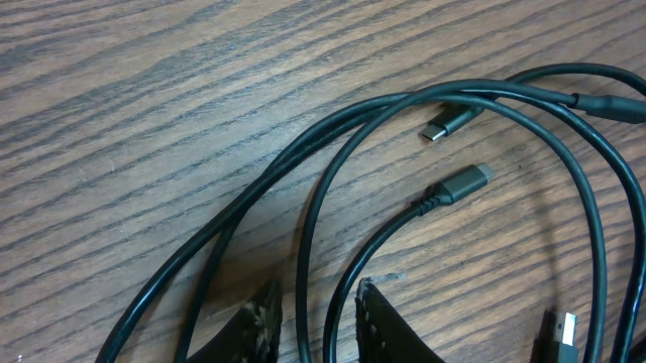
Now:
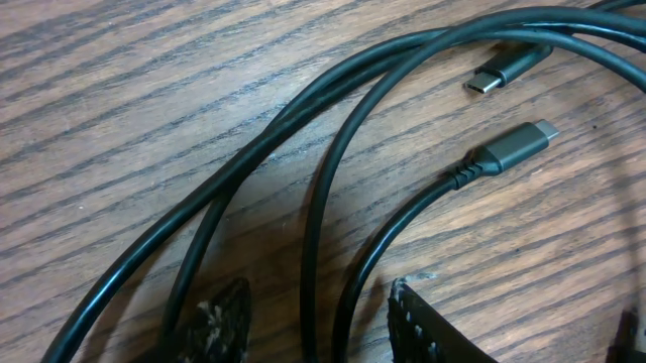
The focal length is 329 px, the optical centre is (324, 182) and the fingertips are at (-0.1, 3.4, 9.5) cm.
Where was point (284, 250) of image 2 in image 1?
[279, 263]
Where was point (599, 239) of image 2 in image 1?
[525, 254]
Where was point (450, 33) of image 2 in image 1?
[408, 97]
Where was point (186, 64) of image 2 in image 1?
[204, 119]
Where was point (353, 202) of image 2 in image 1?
[333, 225]
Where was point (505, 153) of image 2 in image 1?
[456, 189]
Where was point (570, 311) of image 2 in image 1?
[504, 311]
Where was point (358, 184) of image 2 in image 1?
[337, 211]
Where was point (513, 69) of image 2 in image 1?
[454, 123]
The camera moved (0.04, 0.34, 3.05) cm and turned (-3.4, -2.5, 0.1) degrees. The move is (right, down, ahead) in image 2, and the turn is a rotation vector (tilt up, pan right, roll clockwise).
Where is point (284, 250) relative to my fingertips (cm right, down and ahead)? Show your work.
Same point in image 1: (279, 263)
Lens distortion: small
Corrected for the turn = (279, 263) rotated by (3.4, 2.5, -0.1) degrees = (294, 242)
Disparity in x = 294 - 284 = 10 px
Pixels from centre = 294 - 324 = -30 px
Depth = (focal length × move right - pixels from centre × move ahead) / disparity = (329 × 0.04 - (-30) × 3.05) / 10 = (13.16 - (-91.5)) / 10 = 104.66 / 10 = 10.5 cm
Right of the camera = (x - centre x) × depth / focal length = (284 - 324) × 10.5 / 329 = -1.3 cm
Down from the camera = (y - centre y) × depth / focal length = (250 - 182) × 10.5 / 329 = 2.2 cm
Offset = (right, down, depth) - fingertips = (-1.3, 2.2, 10.5) - (-0.1, 3.4, 9.5) = (-1.2, -1.2, 1.0) cm
Between the fingers? maybe
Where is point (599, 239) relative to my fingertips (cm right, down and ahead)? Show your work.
Same point in image 1: (525, 254)
Lens distortion: small
Corrected for the turn = (525, 254) rotated by (3.4, 2.5, -0.1) degrees = (543, 235)
Disparity in x = 543 - 599 = -56 px
Pixels from centre = 543 - 324 = 219 px
Depth = (focal length × move right - pixels from centre × move ahead) / disparity = (329 × 0.04 - 219 × 3.05) / (-56) = (13.16 - 667.95) / (-56) = -654.79 / (-56) = 11.7 cm
Right of the camera = (x - centre x) × depth / focal length = (599 - 324) × 11.7 / 329 = 9.8 cm
Down from the camera = (y - centre y) × depth / focal length = (239 - 182) × 11.7 / 329 = 2.0 cm
Offset = (right, down, depth) - fingertips = (9.8, 2.0, 11.7) - (-0.1, 3.4, 9.5) = (9.9, -1.4, 2.2) cm
Between the fingers? no
